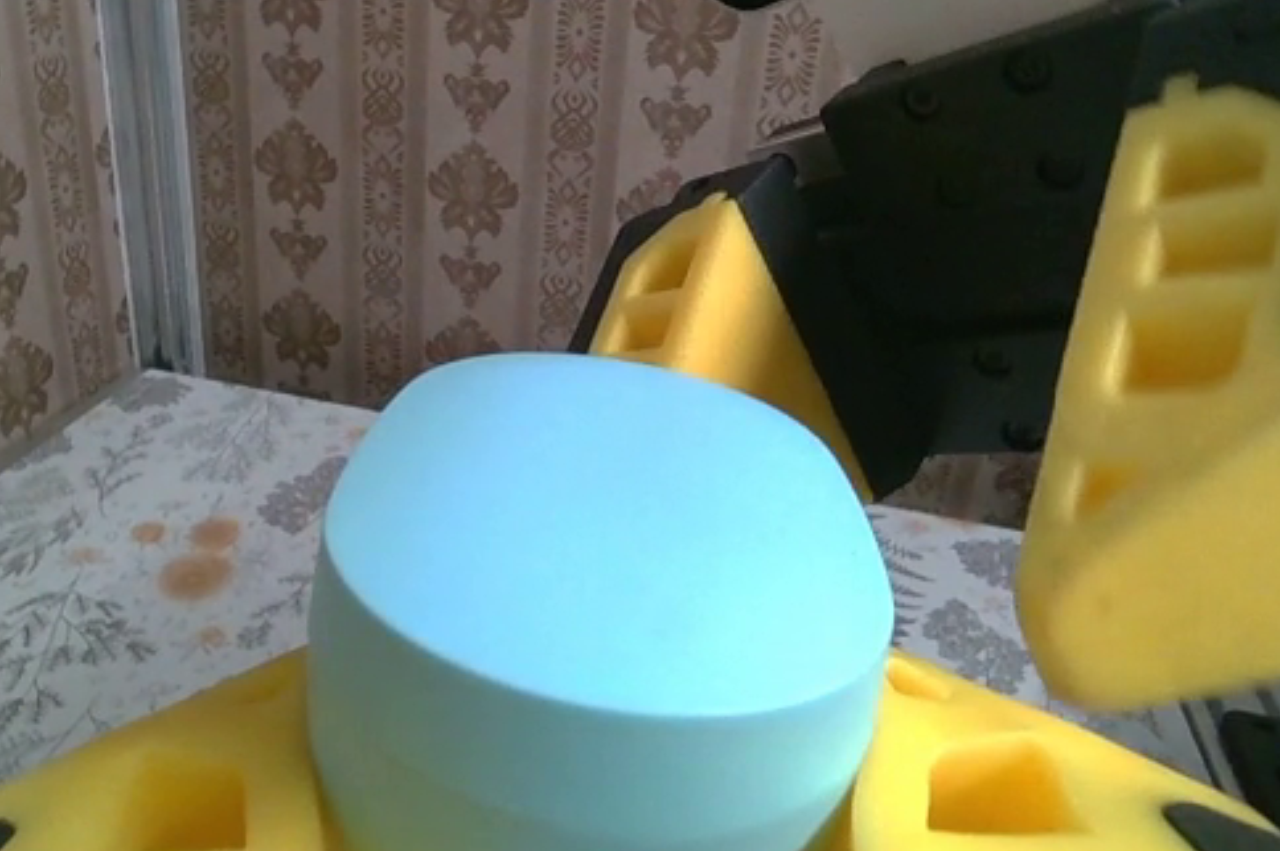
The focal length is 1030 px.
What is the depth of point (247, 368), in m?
0.866
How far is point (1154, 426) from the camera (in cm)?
9.1
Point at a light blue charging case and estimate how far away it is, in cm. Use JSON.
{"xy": [599, 617], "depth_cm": 5.8}
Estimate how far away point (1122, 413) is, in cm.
9.3
